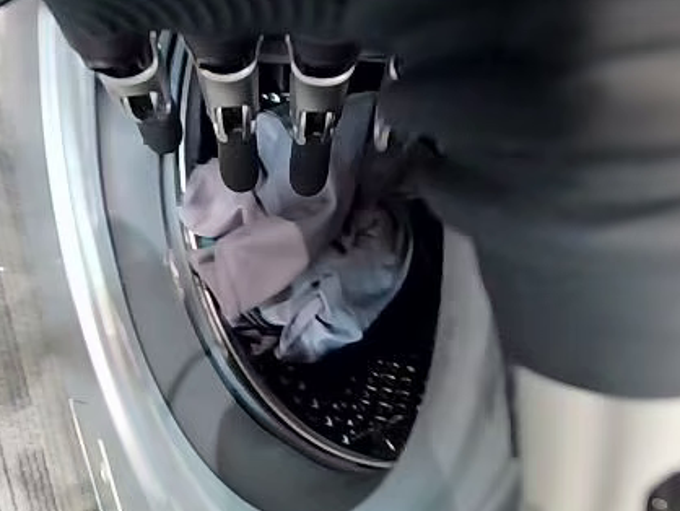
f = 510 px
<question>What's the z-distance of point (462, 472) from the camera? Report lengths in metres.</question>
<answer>0.145</answer>
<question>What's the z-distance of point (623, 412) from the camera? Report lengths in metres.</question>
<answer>0.069</answer>
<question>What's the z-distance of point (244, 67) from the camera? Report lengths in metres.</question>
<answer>0.140</answer>
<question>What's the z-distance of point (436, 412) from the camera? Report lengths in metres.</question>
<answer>0.149</answer>
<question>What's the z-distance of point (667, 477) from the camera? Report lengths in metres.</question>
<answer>0.072</answer>
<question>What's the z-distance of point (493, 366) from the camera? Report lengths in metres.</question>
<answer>0.131</answer>
